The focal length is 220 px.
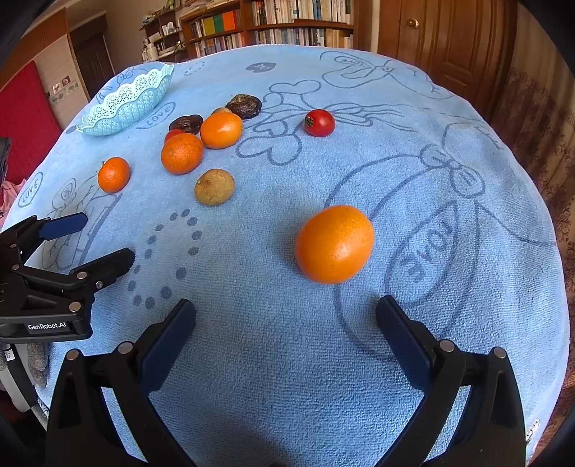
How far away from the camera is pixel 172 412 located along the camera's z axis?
0.075 meters

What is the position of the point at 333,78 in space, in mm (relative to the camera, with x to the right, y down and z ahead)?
(78, -260, 286)

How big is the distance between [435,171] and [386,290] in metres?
0.126

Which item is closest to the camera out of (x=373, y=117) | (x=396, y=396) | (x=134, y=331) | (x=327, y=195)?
(x=396, y=396)

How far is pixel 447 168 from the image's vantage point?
15.5 cm

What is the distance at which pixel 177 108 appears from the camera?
27.6 centimetres

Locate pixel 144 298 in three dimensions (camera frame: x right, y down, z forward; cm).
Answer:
(-8.6, 3.7, 11.3)

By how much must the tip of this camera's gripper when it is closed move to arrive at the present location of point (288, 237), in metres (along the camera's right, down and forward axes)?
(0.001, -0.037, 0.005)

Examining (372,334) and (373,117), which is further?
(373,117)

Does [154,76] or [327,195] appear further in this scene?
[154,76]

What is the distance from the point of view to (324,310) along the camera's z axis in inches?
4.21

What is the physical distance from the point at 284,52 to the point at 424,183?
48.0 centimetres

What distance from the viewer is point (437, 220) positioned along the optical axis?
13.2 cm

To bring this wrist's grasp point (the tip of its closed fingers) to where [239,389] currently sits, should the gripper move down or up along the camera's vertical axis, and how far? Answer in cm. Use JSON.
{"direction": "down", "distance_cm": 3.5}

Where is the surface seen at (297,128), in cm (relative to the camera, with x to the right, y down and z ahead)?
(1.2, -11.0, 20.5)

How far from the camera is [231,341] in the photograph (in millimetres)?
99

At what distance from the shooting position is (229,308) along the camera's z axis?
4.33 inches

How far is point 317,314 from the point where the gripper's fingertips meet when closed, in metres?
0.028

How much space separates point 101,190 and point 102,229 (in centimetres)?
7.6

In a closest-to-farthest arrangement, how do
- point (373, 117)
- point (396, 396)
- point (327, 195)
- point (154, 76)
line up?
point (396, 396) → point (327, 195) → point (373, 117) → point (154, 76)

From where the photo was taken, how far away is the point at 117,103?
1.009 ft

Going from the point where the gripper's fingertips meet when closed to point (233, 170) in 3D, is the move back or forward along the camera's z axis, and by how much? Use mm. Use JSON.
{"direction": "forward", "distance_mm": 46}

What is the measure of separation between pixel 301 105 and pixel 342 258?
0.717ft

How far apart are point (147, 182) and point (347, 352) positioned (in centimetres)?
21.4

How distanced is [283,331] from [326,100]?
0.269 metres

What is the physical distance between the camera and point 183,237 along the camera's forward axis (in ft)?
0.455

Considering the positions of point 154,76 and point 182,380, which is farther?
point 154,76
